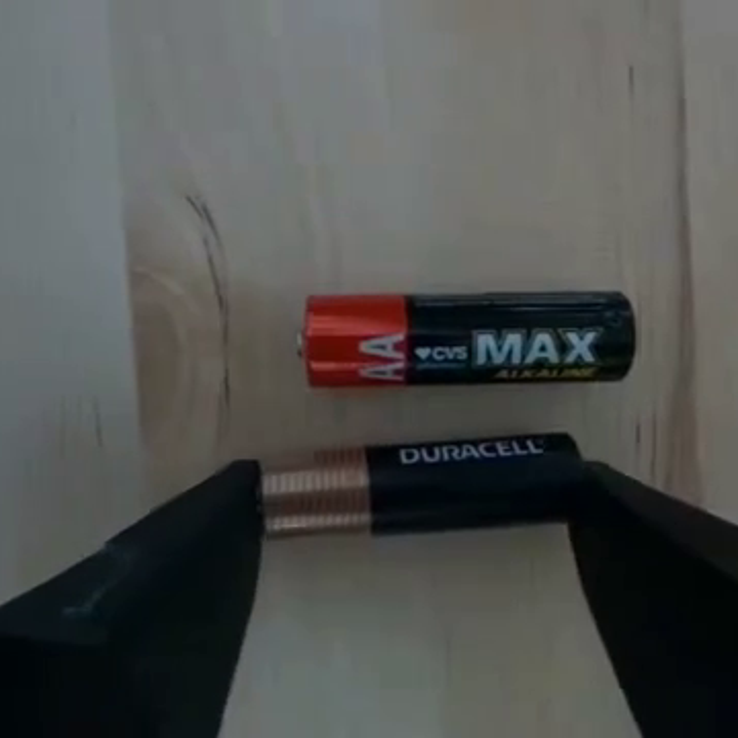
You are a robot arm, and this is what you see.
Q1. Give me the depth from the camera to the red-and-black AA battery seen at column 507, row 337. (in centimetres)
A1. Looks like 9.7 cm.

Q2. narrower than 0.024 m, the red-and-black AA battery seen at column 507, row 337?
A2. Yes.

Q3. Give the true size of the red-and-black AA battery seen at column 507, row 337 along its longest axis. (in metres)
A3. It's about 0.049 m long.

